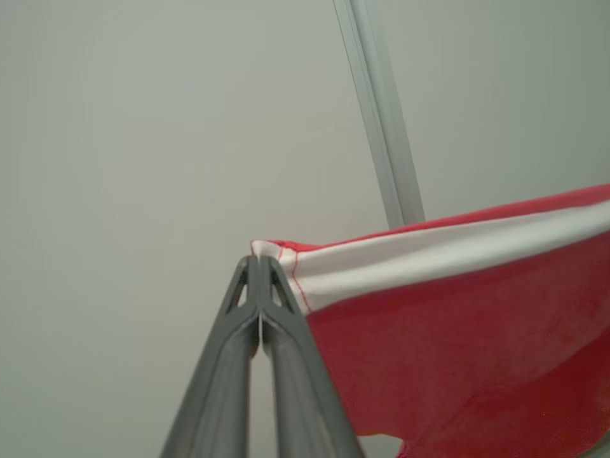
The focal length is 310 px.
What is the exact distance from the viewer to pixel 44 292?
0.327m

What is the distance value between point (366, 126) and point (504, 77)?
0.292 meters

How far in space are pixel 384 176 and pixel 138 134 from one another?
13.96 inches

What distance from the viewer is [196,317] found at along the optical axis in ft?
1.274

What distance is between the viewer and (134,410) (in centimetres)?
35.4

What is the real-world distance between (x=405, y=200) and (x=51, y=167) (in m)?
0.489

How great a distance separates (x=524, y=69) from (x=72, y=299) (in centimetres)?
80.6

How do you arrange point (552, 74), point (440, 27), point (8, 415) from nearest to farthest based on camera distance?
point (8, 415) → point (440, 27) → point (552, 74)

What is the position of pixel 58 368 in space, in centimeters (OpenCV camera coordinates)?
(-29.1, 16.6, 32.7)

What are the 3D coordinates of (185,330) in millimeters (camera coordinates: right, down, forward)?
(-152, 130, 382)

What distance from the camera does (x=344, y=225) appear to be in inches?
18.54

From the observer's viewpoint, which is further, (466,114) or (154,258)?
(466,114)

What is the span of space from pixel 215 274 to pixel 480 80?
54.0 centimetres

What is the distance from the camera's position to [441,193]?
534 mm

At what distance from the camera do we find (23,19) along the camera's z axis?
33.3 cm

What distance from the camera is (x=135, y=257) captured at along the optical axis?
1.200 feet

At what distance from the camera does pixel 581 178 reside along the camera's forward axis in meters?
0.638

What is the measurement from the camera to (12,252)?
0.318 meters

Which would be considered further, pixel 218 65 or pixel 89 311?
pixel 218 65

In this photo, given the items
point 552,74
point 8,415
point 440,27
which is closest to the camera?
point 8,415

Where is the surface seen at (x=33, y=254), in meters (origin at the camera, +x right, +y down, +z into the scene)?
(-0.318, 0.029, 0.326)

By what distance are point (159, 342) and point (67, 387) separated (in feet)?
0.387

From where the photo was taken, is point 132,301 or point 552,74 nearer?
point 132,301
